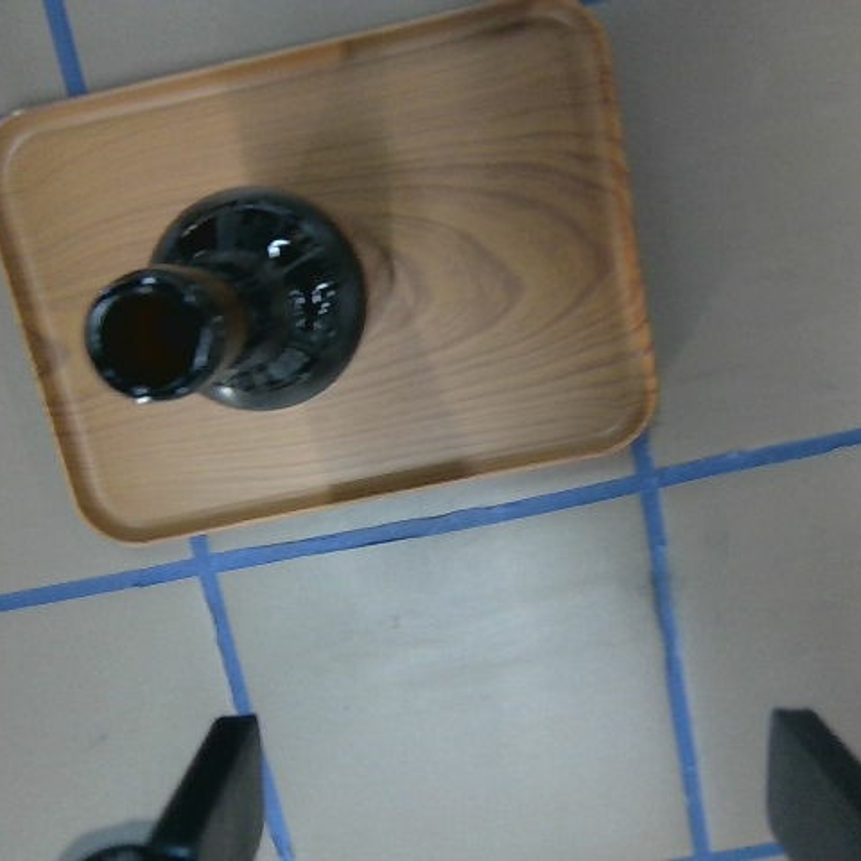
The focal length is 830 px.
Aiming the end effector at the tray at pixel [494, 216] requires, in the camera image, a move up.
For the fingertips to be even with the tray at pixel [494, 216], the arm must advance 272 mm.
